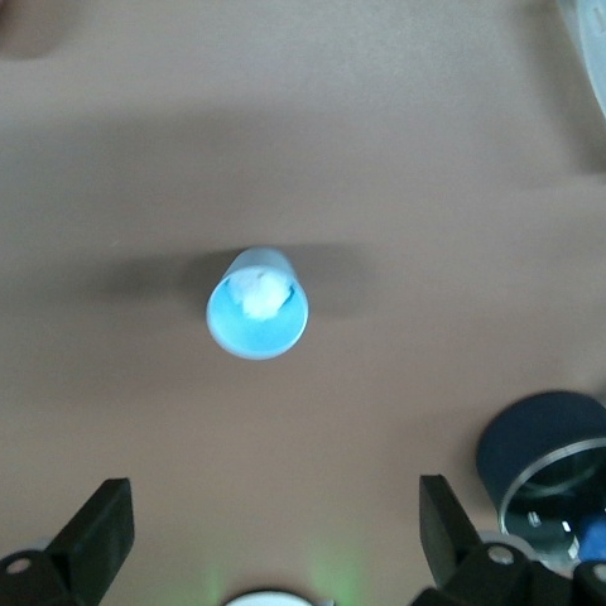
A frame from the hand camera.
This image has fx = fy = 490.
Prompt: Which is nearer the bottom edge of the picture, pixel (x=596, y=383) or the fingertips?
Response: the fingertips

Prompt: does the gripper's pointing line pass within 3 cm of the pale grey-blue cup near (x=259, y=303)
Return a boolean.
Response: false

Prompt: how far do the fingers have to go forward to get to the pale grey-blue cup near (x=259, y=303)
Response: 28.1 cm

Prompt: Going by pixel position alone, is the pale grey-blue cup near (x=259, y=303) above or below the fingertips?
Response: above

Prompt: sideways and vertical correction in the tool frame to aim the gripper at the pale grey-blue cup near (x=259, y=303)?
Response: left: 3.2 cm, then up: 2.9 cm

